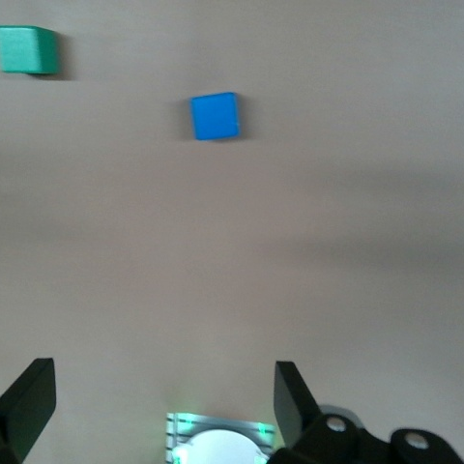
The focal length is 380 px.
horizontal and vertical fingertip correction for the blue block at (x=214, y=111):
right 4 cm / up 17 cm
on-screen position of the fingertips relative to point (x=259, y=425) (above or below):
above
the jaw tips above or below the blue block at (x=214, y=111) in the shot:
below
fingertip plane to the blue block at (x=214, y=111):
29 cm
